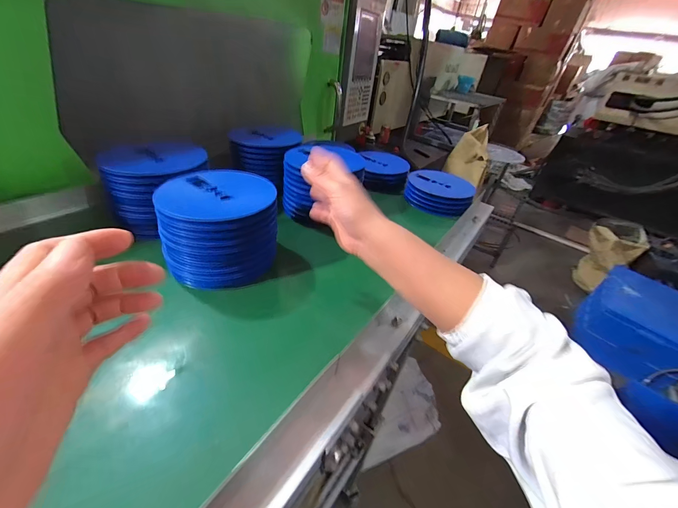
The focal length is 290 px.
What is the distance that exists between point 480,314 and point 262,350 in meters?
0.35

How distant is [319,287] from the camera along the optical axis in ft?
1.65

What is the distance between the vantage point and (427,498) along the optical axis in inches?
46.40

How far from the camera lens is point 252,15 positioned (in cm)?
82.6

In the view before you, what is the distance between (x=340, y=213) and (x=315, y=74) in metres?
0.98

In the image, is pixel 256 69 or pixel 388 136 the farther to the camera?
pixel 388 136

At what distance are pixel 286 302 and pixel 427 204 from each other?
17.98 inches

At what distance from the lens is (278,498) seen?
250 millimetres

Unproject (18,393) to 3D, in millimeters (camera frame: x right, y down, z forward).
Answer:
(-121, 53, 109)

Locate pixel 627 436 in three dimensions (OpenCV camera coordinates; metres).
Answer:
(0.205, 0.130, 0.204)

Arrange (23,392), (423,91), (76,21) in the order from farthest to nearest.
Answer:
(423,91)
(76,21)
(23,392)

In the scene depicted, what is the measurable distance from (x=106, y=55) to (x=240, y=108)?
1.110ft

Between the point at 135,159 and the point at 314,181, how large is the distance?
1.278 ft

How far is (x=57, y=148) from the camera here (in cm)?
62.0

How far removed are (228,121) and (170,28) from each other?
9.92 inches

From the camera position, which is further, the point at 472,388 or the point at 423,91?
the point at 423,91

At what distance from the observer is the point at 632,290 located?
6.268ft

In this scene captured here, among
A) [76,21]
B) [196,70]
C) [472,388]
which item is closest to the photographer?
[472,388]

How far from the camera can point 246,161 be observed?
0.64m

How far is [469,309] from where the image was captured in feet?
0.95

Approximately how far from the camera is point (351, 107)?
4.509 feet

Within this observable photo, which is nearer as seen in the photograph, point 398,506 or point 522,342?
point 522,342

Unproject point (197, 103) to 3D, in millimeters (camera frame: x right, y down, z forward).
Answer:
(-423, -450, 858)
